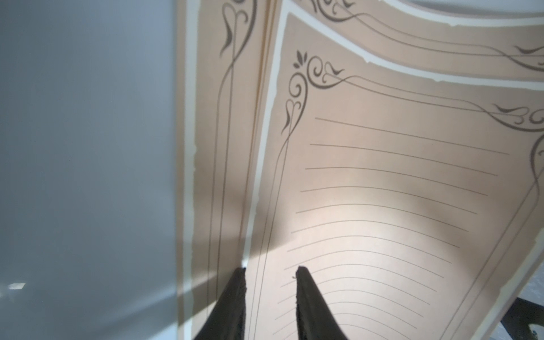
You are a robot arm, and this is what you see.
Which is farther out, point x=492, y=15 or point x=490, y=326? Format: JSON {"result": "point x=490, y=326"}
Looking at this photo, is point x=221, y=141 farther from the camera than point x=468, y=104? Format: JSON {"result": false}
checking depth order, point x=163, y=183 or point x=322, y=225 nearer the camera? Format: JSON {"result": "point x=163, y=183"}
What's the z-distance of point x=483, y=141 from the camera? Report lengths in cm. A rough figure will do. Format: JSON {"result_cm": 11}
Please estimate how far point x=163, y=183 lies from point x=492, y=15. Report lengths in cm. A rough figure will do. Format: JSON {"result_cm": 17}
Determine the distance from point x=221, y=141 to point x=483, y=141. Report lengths in cm. A rough figure will do. Format: JSON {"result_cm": 15}
